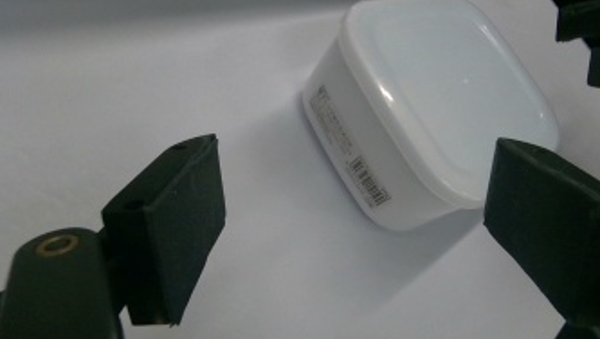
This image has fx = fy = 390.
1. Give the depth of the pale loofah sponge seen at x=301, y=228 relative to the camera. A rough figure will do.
Can't see any pale loofah sponge.
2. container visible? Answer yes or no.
Yes.
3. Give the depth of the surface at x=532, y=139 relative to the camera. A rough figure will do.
0.20m.
